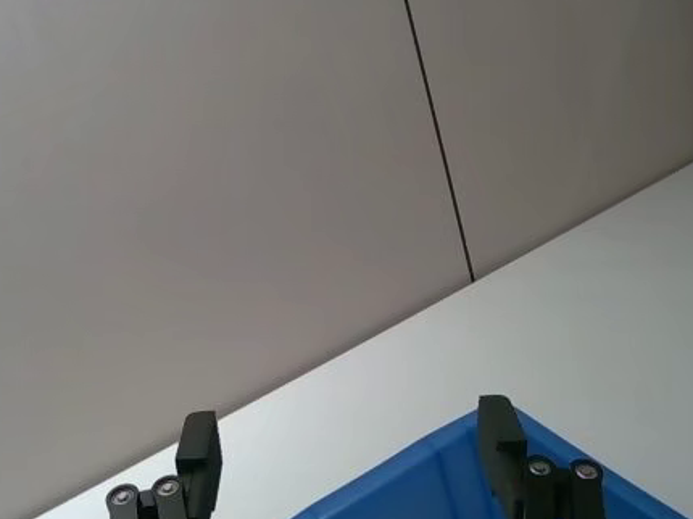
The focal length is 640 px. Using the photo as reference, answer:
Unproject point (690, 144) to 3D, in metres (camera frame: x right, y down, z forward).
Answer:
(0.417, -0.140, 0.779)

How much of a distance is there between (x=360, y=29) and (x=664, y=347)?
1.144 feet

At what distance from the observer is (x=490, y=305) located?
607 mm

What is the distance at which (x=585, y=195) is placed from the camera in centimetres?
71.6

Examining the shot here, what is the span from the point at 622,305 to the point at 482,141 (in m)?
0.20

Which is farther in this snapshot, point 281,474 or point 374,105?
point 374,105

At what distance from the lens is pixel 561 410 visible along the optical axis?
1.479 ft

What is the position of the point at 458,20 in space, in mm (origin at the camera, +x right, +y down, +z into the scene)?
(104, -223, 582)

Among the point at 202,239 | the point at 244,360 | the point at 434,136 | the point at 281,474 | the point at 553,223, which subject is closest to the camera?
the point at 281,474

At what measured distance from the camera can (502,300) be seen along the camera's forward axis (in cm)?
60.8

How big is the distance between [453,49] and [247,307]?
30.4 cm

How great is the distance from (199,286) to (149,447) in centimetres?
13.6

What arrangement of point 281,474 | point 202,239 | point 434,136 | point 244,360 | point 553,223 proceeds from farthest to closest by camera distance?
point 553,223, point 434,136, point 244,360, point 202,239, point 281,474

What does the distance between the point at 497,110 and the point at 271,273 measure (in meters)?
0.28

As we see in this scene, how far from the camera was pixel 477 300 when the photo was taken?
0.62 meters

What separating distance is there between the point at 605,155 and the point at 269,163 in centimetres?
40.3

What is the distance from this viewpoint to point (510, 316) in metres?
0.58

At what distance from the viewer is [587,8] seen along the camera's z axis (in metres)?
0.65

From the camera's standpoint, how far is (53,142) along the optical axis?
0.43 metres

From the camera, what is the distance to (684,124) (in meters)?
0.76

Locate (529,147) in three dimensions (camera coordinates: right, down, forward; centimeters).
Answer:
(18.8, -11.6, 65.8)

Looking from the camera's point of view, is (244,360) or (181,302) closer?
(181,302)
